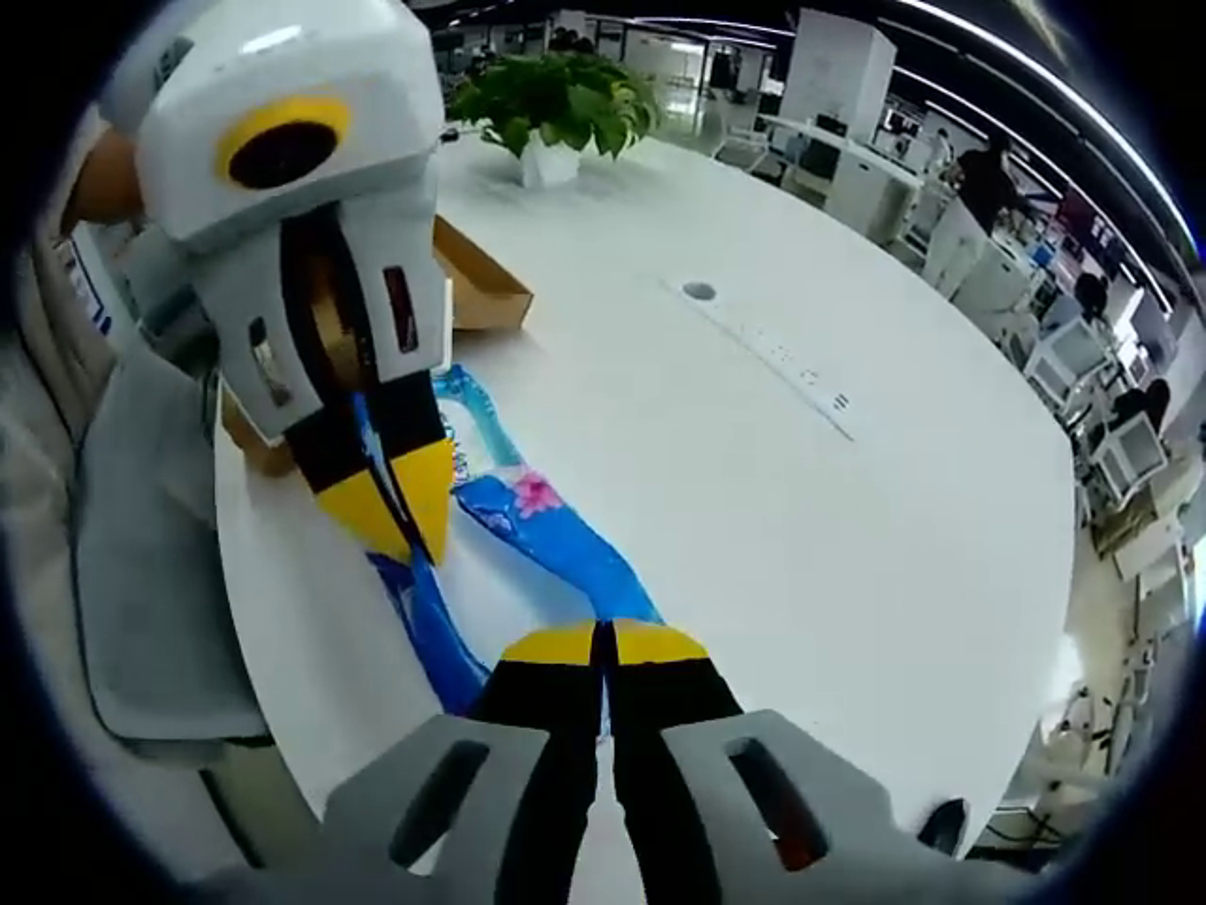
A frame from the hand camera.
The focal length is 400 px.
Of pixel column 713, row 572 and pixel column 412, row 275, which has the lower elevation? pixel column 713, row 572
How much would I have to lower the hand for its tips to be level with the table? 13 centimetres
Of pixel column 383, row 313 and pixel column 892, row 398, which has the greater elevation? pixel column 383, row 313
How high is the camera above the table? 26 centimetres
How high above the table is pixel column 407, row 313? 20 centimetres
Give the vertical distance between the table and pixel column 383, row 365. 19 centimetres
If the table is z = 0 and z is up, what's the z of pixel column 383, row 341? 19 centimetres
